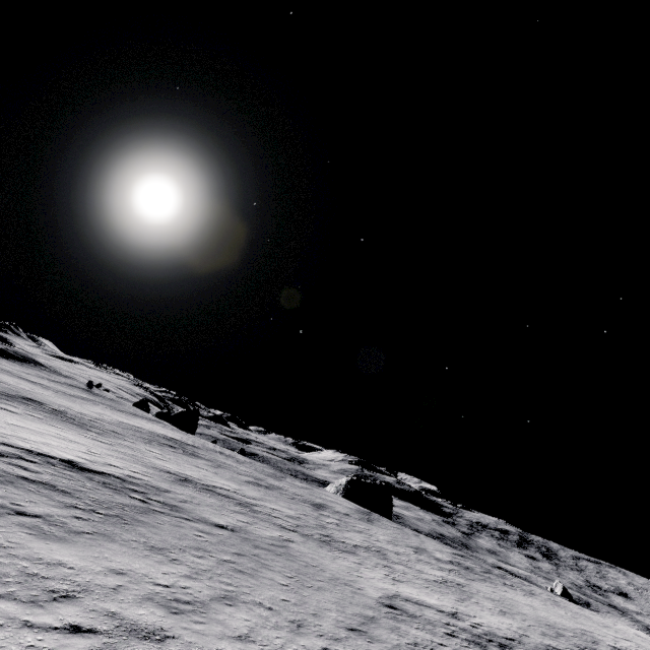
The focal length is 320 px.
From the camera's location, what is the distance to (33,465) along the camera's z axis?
1338 cm

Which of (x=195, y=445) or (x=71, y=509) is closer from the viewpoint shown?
(x=71, y=509)

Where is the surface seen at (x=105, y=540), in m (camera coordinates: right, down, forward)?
(-6.25, 6.14, 9.24)

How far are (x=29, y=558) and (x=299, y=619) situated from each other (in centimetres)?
687

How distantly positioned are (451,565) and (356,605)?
25.5 metres

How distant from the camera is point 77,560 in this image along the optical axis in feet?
25.2

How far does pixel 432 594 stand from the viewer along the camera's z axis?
18.3 meters

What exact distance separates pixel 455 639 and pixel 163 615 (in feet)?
39.3

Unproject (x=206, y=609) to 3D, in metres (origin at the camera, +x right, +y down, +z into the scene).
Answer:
(-2.82, 6.79, 7.75)

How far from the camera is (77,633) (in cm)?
539

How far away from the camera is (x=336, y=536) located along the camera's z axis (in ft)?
79.6

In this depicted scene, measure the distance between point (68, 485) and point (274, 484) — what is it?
107ft

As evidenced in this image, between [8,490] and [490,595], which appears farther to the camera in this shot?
[490,595]

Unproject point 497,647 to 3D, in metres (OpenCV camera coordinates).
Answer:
(7.21, 13.51, 13.62)

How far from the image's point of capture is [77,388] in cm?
6525

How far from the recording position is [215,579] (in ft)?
31.4

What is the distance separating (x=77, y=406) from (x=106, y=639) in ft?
148

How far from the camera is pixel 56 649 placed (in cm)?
490

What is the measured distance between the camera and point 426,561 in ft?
93.7

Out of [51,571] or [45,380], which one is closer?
[51,571]

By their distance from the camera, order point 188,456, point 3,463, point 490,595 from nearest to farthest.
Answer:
point 3,463 < point 490,595 < point 188,456

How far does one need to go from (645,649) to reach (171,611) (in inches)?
1421

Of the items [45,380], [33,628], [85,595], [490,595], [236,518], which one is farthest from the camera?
[45,380]
